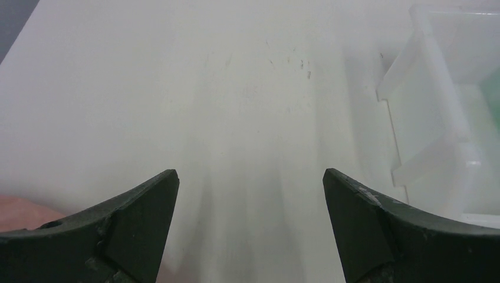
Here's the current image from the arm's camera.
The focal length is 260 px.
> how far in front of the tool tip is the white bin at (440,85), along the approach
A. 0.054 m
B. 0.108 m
A
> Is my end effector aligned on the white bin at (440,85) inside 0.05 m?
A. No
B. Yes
A
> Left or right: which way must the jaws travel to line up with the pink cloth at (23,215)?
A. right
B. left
B
